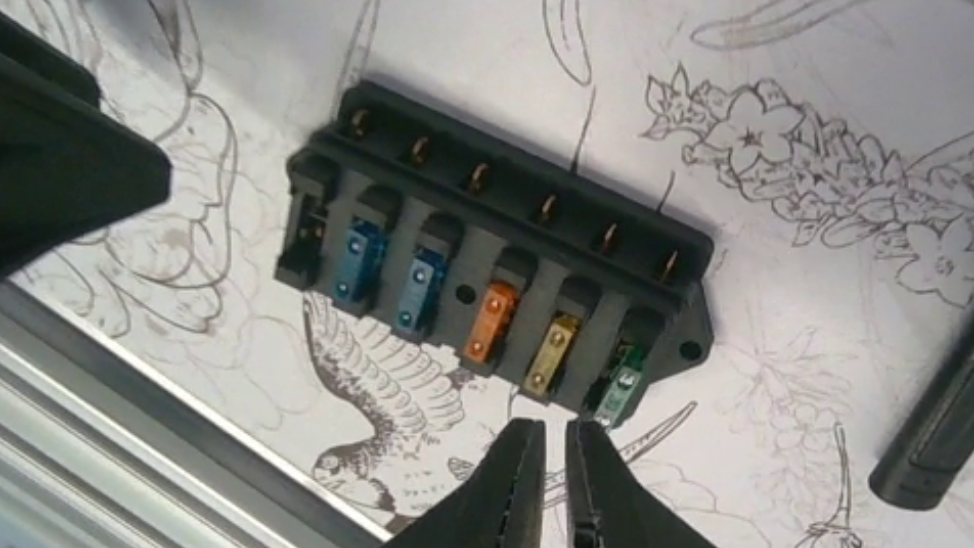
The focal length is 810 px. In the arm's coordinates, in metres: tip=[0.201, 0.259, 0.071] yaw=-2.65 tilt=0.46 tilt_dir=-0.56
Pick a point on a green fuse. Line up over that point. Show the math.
Green fuse: at (629, 360)
Going straight down, the gripper lands at: (575, 353)
Gap right in the picture ~ 0.012 m
Gap up in the picture ~ 0.001 m
Picture right, in the arm's axes = (cos(yaw), sin(yaw)) = (cos(-2.65), sin(-2.65)) = (-0.882, -0.472)
Picture up, in the arm's axes = (-sin(yaw), cos(yaw)) = (0.472, -0.882)
Move = gap right * picture right + gap up * picture up = 0.012 * (-0.882, -0.472) + 0.001 * (0.472, -0.882) = (-0.010, -0.007) m
Goal = tip + move = (0.201, 0.259) + (-0.010, -0.007) = (0.191, 0.252) m
Length of the move = sqrt((-0.010)**2 + (-0.007)**2) = 0.012 m
Lined up already (within 0.02 m)? 0.012 < 0.02, so yes
